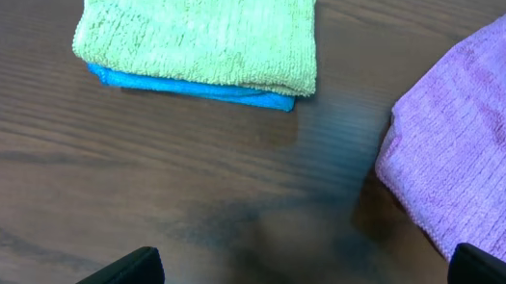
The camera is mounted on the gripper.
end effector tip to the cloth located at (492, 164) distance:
21.7 centimetres
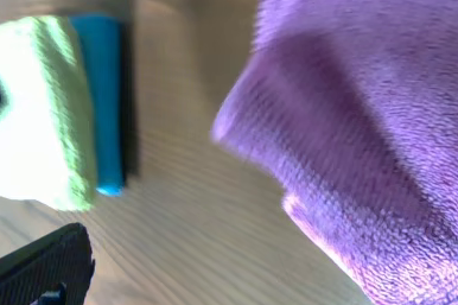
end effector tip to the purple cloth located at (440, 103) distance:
6.0 centimetres
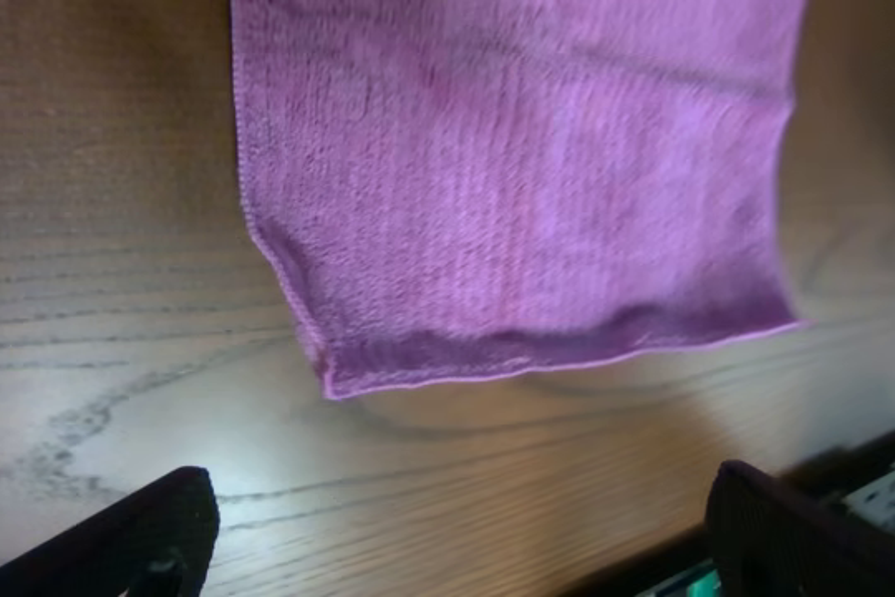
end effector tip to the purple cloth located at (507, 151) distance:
18.3 centimetres
